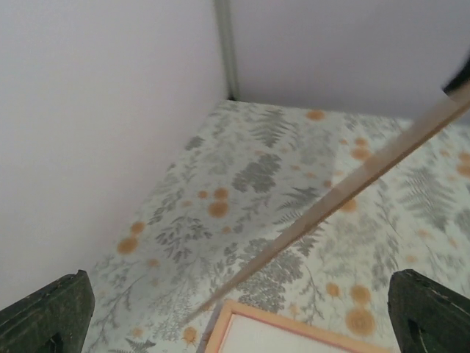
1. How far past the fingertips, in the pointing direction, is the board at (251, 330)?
0.239 metres.
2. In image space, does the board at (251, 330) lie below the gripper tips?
Yes.
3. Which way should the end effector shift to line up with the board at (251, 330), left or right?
Right.
